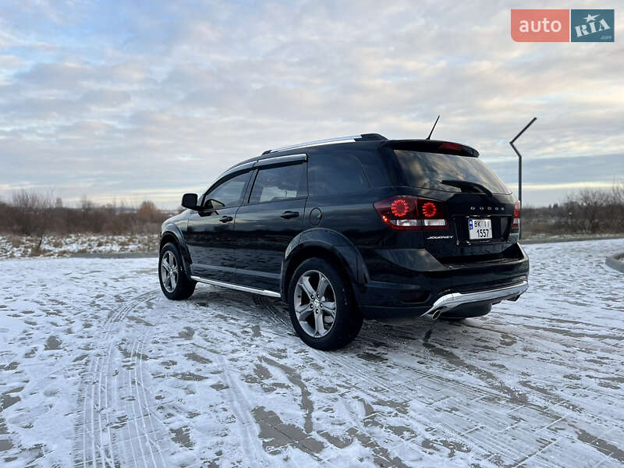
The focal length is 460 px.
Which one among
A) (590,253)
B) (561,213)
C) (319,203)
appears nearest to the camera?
(319,203)

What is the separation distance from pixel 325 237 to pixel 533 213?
39089mm

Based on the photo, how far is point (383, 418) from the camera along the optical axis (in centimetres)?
275

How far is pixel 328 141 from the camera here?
443cm

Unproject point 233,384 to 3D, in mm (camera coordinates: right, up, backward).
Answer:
(-565, -1082, -3297)

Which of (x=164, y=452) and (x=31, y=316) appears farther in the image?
(x=31, y=316)

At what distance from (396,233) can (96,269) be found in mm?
9123

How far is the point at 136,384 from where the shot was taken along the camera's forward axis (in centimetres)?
332

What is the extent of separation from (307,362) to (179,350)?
1.20 metres

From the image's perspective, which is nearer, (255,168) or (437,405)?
(437,405)

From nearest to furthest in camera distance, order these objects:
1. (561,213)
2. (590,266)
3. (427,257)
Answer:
(427,257) < (590,266) < (561,213)

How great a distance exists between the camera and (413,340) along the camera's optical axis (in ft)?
14.5

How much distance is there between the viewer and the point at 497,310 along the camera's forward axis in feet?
19.1

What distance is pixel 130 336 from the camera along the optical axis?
4.64m

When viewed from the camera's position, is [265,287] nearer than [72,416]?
No

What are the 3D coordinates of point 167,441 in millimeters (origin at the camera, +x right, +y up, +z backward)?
(-792, -1134, -2506)

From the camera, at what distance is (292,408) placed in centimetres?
290

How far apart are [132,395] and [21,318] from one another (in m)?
3.20

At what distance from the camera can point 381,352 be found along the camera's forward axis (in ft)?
13.2

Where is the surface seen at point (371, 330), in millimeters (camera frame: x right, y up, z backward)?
(625, -1009, -4793)

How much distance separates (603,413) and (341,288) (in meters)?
1.97

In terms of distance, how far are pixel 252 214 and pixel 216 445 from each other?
3.00 meters

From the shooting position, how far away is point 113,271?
33.9 ft
